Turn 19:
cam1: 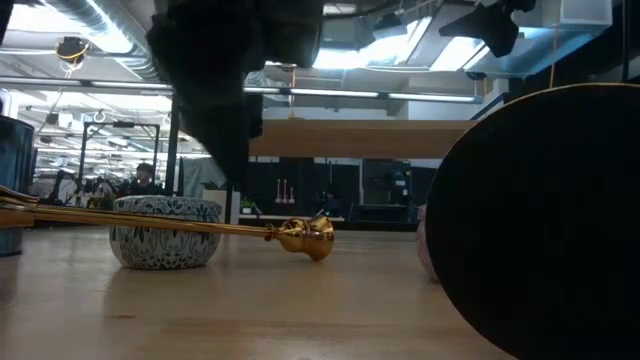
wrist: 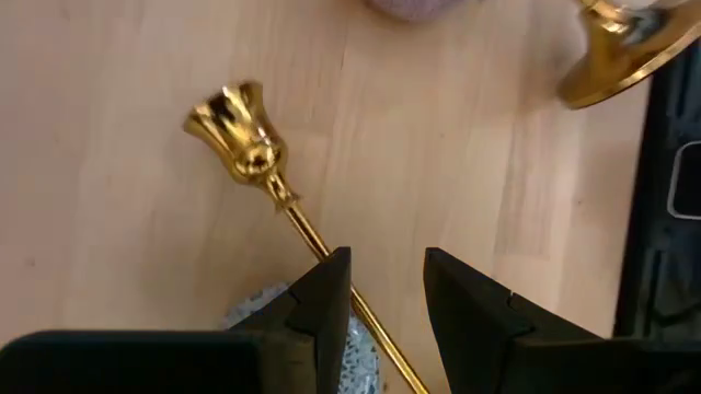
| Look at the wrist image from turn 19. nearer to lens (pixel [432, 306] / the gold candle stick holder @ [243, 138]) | Pixel [432, 306]. |
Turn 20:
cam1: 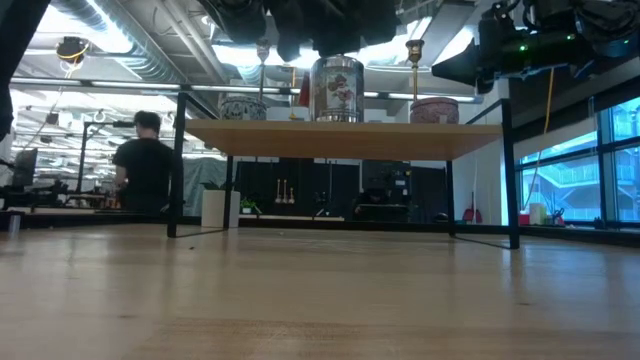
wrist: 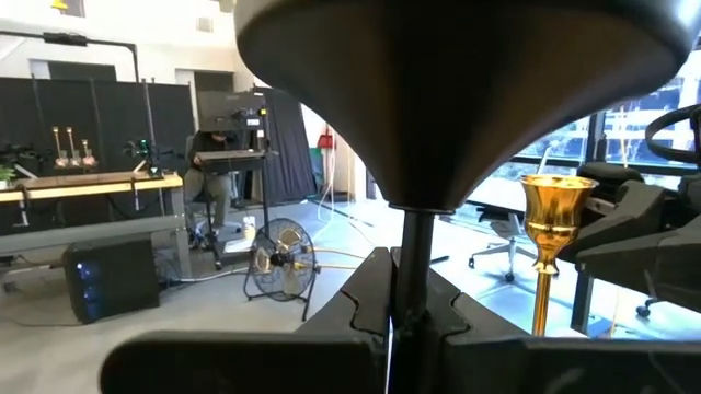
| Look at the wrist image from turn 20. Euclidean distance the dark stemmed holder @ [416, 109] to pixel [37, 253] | 348.5 centimeters. |
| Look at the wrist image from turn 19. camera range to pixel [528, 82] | 18.6 centimeters. |
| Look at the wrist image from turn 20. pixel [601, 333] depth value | 201.9 centimeters. |
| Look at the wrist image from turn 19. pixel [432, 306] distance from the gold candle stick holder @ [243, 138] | 9.1 centimeters. |
